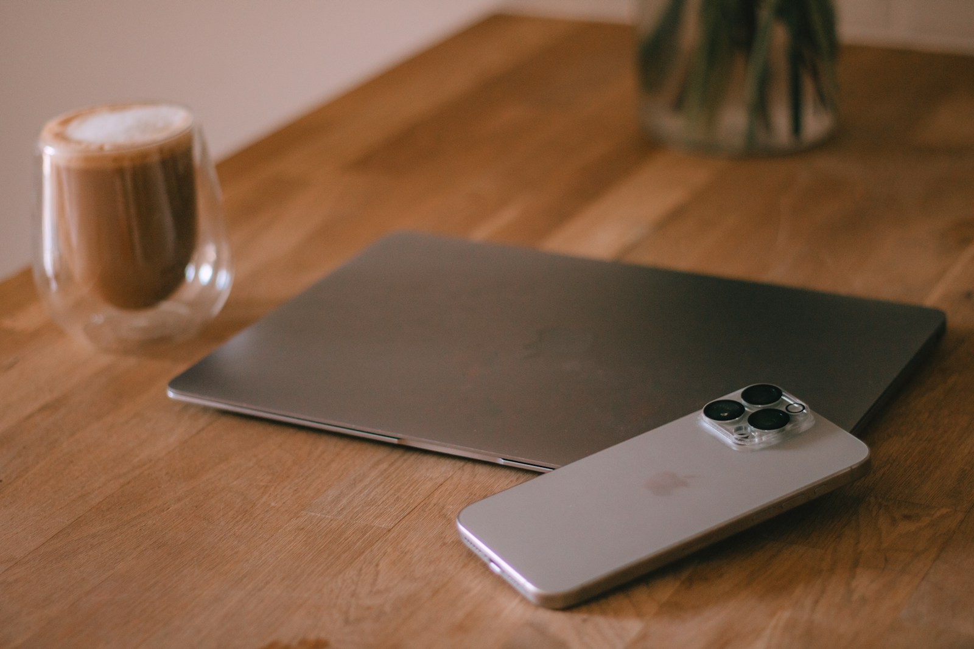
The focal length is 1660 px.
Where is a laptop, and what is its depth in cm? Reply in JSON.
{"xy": [543, 348], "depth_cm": 74.9}
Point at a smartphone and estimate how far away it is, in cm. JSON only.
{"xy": [662, 494], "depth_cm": 63.9}
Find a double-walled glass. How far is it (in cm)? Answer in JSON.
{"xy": [129, 225], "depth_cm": 77.0}
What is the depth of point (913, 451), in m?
0.686
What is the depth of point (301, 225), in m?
0.937
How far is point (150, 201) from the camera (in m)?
0.771
